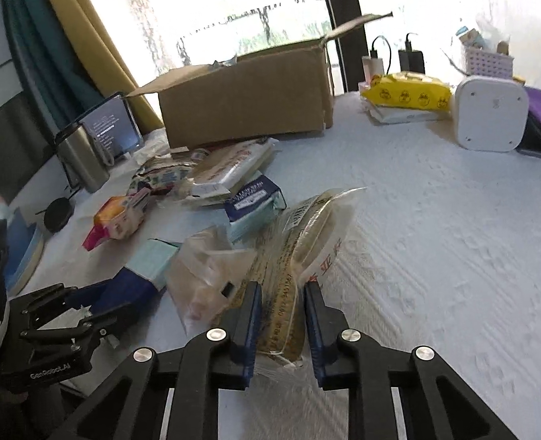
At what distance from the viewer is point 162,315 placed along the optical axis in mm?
193

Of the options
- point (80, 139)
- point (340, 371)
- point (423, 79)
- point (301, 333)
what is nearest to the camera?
point (340, 371)

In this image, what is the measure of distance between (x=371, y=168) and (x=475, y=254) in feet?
0.48

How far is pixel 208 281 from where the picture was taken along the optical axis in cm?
15.7

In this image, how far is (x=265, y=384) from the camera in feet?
0.43

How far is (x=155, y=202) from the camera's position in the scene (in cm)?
33.5

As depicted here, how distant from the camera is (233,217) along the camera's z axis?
0.664 feet

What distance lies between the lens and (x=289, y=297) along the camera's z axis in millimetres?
107

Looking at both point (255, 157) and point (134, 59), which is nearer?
point (255, 157)

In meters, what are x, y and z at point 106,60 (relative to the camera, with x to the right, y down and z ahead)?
(-0.418, -0.400, 0.414)

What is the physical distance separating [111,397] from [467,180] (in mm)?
306

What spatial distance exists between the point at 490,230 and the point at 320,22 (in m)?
1.97

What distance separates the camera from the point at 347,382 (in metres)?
0.06

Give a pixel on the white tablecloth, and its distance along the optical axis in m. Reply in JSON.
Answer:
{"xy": [445, 242], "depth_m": 0.159}

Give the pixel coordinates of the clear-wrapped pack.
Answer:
[309,242]

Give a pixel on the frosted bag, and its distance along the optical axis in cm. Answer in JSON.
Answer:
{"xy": [210, 274], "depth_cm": 16.0}

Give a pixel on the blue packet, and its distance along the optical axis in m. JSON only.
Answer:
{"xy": [138, 282], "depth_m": 0.190}

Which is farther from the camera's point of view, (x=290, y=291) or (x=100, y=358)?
(x=100, y=358)

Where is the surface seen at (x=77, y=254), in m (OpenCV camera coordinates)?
(-0.313, 0.054, 0.304)

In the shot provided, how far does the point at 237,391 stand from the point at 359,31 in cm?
64.2

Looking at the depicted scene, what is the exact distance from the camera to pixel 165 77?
17.19 inches
